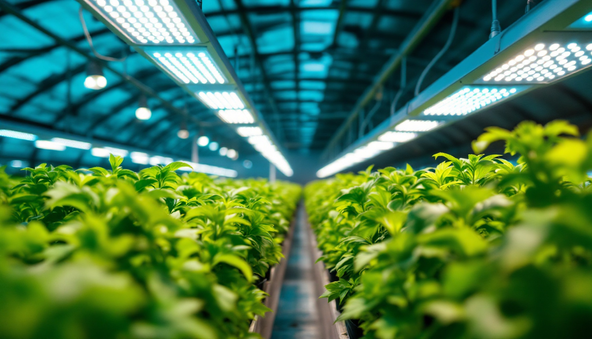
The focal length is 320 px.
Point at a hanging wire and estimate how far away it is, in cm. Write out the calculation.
Location: (441, 53)
Opposite edges: (415, 94), (459, 10)
Span in pixels = sqrt((459 - 415)^2 + (94 - 10)^2) = 95 px
Physical span: about 45.0 cm
Distance from the camera = focal length * physical span / span in pixels = 320 * 45.0 / 95 = 151.6 cm
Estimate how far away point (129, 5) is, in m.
0.924
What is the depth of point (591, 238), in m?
0.482
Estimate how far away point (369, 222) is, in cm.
76.5
